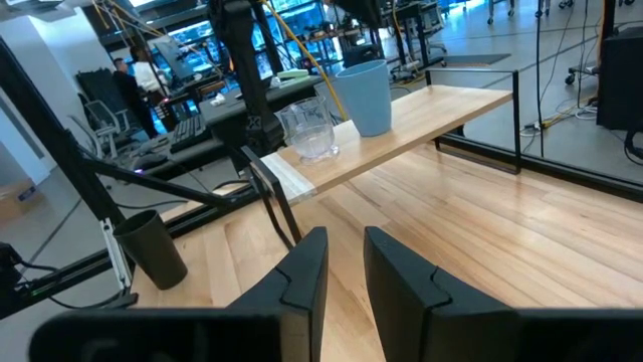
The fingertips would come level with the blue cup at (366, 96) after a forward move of 40.5 cm.
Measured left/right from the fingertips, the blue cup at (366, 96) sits 5.8 cm to the right.
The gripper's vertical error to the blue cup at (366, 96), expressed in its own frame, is 0.6 cm up.
